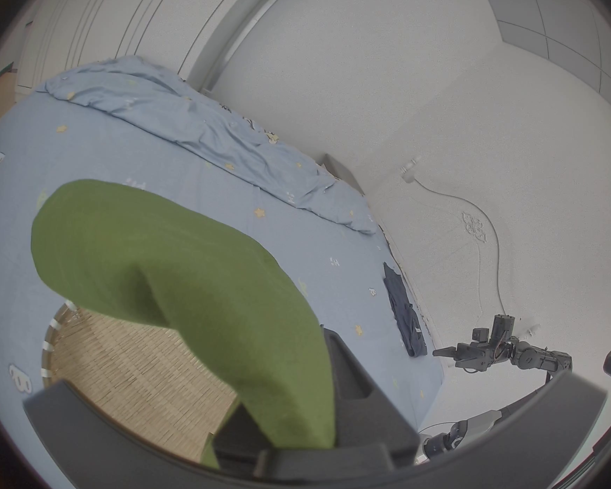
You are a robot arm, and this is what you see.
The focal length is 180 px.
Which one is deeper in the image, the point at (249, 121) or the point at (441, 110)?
The point at (441, 110).
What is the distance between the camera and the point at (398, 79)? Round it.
108 centimetres.
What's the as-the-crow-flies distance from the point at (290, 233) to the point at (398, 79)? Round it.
169 centimetres.
